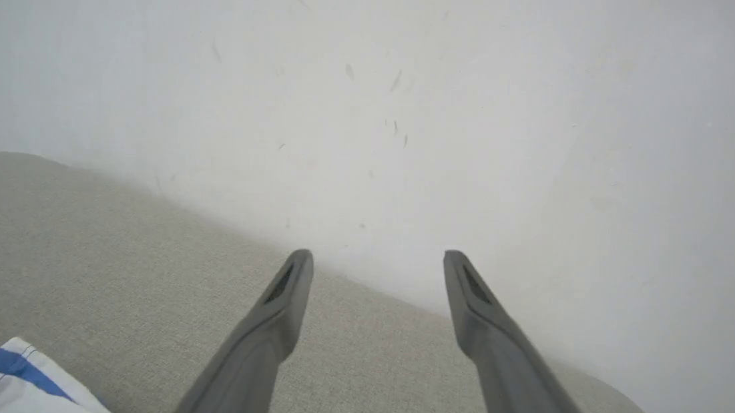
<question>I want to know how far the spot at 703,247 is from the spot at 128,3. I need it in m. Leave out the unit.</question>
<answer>0.872</answer>
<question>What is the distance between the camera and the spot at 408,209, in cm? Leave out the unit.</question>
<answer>48.5</answer>
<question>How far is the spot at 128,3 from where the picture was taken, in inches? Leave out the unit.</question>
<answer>20.2</answer>
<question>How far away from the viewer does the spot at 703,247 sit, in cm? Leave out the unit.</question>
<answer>39.3</answer>
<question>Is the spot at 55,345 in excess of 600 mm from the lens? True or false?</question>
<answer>false</answer>
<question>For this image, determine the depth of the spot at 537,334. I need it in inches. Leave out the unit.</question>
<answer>19.0</answer>
